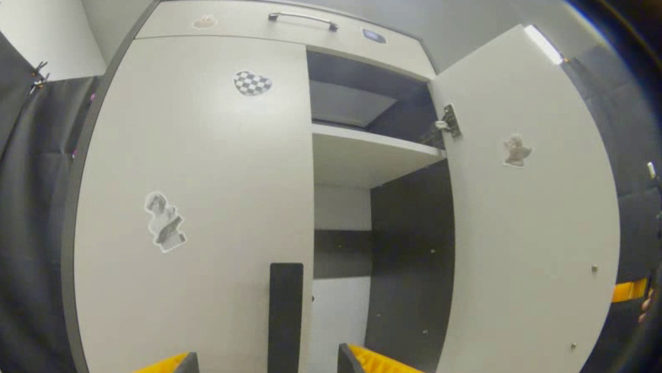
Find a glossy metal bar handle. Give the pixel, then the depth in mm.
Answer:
(303,18), 390 mm

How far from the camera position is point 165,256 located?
21.2 centimetres

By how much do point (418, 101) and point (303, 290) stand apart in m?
0.423

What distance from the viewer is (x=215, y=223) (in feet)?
0.792

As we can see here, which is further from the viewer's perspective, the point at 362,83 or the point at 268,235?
the point at 362,83

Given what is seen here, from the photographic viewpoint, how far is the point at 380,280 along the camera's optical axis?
570 millimetres

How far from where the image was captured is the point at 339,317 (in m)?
0.560

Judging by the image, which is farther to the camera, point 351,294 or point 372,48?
point 351,294

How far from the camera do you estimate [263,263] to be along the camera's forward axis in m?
0.249

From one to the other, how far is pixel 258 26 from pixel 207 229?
0.356m

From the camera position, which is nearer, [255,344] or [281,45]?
[255,344]

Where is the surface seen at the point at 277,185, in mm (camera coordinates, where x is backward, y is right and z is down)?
(-278, -55, -2)

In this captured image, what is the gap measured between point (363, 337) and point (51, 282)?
0.914m

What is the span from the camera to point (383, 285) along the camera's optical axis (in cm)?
55.9

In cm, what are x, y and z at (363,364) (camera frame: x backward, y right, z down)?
(-11.1, 2.4, 10.2)

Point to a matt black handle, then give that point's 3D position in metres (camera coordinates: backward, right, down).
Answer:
(284,324), at (-0.208, -0.036, 0.139)

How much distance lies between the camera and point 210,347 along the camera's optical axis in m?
0.203

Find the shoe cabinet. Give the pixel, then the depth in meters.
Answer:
[201,188], 0.245 meters

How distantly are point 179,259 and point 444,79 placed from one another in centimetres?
48.7

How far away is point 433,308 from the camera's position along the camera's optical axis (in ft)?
1.328
